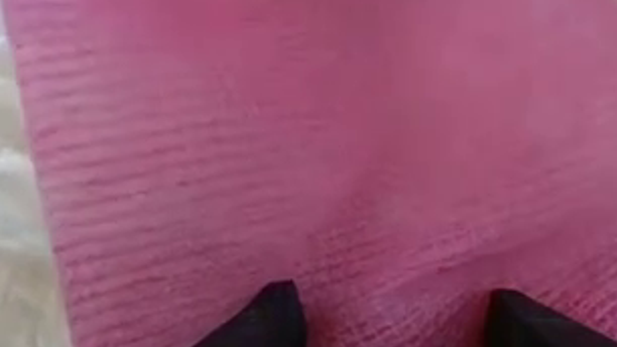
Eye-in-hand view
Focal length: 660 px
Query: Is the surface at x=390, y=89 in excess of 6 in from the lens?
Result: No
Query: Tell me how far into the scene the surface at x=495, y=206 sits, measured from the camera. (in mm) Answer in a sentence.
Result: The surface at x=495, y=206 sits 100 mm from the camera.
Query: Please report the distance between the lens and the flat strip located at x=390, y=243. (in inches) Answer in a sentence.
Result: Seen from the camera, the flat strip located at x=390, y=243 lies at a depth of 3.9 in.
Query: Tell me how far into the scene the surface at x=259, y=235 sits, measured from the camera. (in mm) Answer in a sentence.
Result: From the lens, the surface at x=259, y=235 is about 98 mm away.
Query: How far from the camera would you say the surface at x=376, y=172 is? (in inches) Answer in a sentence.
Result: Seen from the camera, the surface at x=376, y=172 lies at a depth of 4.0 in.
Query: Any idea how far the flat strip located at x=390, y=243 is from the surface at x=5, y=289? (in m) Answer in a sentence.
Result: The distance separating the flat strip located at x=390, y=243 and the surface at x=5, y=289 is roughly 0.058 m.
